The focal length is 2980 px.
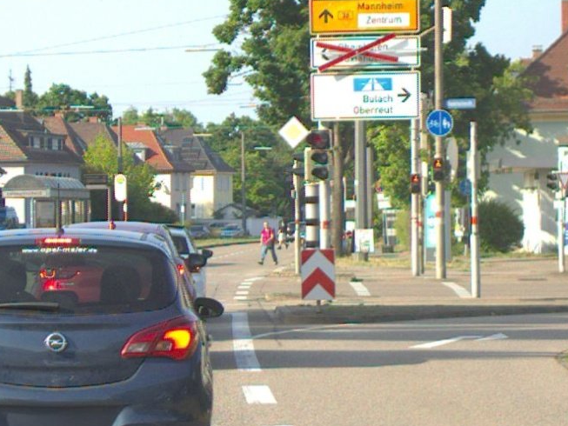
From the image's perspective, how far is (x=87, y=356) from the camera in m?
15.6

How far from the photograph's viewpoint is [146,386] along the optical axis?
15575 millimetres

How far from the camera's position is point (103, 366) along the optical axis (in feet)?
51.3

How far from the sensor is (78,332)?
51.1 ft

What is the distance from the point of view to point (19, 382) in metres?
15.6
